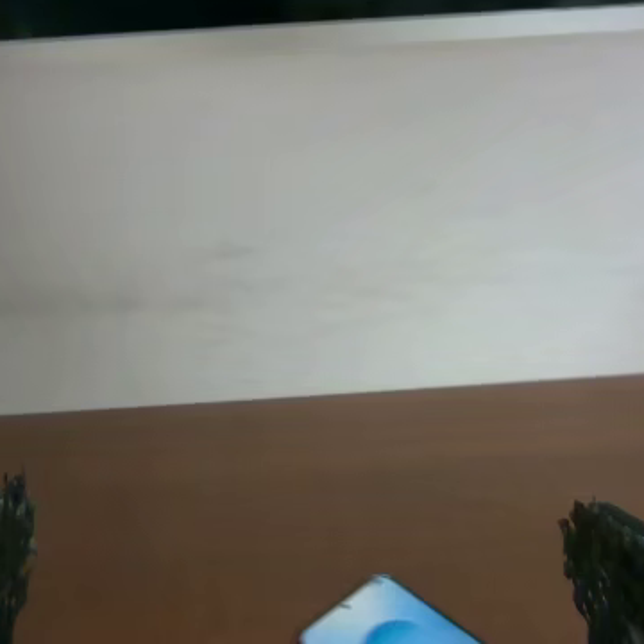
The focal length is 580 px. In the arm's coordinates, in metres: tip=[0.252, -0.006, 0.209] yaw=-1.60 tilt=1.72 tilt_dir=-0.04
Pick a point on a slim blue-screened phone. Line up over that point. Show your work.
Slim blue-screened phone: at (383, 616)
Spot straight below the gripper: below the image
Error right in the image ~ 0.030 m
Error up in the image ~ 0.195 m
Image right, in the arm's axes = (cos(yaw), sin(yaw)) = (cos(-1.60), sin(-1.60)) = (-0.029, -1.000)
Image up, in the arm's axes = (-sin(yaw), cos(yaw)) = (1.000, -0.029)
Move = error right * image right + error up * image up = 0.030 * (-0.029, -1.000) + 0.195 * (1.000, -0.029) = (0.194, -0.036) m
Target = tip + move = (0.252, -0.006) + (0.194, -0.036) = (0.446, -0.042) m
Distance to move = sqrt(0.194**2 + (-0.036)**2) = 0.197 m
Lined up before moving (within 0.02 m)? 0.197 >= 0.02, so no
